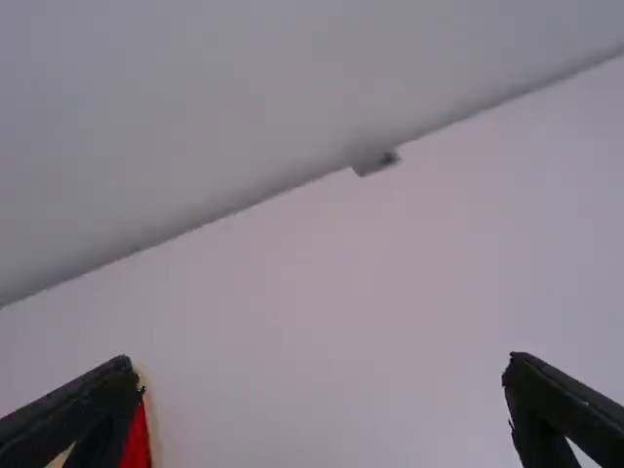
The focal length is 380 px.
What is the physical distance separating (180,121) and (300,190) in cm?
17.8

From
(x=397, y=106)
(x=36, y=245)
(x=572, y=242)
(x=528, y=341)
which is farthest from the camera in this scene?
(x=397, y=106)

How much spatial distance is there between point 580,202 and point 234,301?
0.424 meters

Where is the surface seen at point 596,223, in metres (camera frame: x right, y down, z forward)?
(0.314, -0.016, 0.429)

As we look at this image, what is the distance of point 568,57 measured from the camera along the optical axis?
0.597m

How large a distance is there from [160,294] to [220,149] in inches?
7.50

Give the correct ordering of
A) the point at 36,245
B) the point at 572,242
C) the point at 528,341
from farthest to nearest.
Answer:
1. the point at 36,245
2. the point at 572,242
3. the point at 528,341

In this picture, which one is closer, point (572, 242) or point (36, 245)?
point (572, 242)

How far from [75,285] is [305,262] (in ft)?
0.972

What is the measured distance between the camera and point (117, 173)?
43.7cm

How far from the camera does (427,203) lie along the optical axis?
1.581 feet

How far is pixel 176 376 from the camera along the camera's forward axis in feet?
1.266

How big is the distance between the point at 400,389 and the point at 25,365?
40.6cm

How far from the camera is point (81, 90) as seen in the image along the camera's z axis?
36.4 cm

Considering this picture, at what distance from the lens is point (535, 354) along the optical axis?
353 mm

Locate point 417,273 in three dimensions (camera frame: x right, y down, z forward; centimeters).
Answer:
(10.8, 4.0, 42.2)

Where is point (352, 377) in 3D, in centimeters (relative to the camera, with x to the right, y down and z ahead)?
(3.0, 13.3, 36.2)

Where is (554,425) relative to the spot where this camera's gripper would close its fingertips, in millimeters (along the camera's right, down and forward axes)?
(47, 3, -19)

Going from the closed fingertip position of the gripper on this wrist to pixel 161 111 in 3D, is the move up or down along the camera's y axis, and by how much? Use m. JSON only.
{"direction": "up", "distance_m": 0.171}

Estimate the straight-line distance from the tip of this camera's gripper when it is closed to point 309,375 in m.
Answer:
0.292

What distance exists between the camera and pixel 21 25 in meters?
0.316

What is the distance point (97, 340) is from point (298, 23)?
41.4 cm

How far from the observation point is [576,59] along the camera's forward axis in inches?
24.00

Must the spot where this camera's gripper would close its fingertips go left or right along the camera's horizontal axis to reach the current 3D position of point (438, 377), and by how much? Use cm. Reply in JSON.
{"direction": "right", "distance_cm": 10.9}

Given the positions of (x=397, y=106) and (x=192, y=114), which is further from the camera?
(x=397, y=106)

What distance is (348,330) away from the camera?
0.392 m
